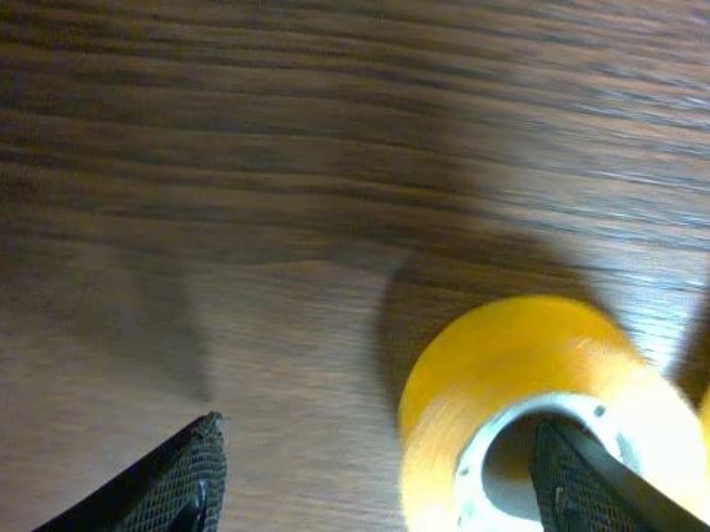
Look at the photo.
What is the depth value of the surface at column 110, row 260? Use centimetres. Approximately 9.9 centimetres.
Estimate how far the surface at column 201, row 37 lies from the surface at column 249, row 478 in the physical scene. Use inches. Approximately 3.7 inches.
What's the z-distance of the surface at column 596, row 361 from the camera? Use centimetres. Approximately 7.7 centimetres.
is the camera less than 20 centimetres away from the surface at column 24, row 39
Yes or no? Yes.
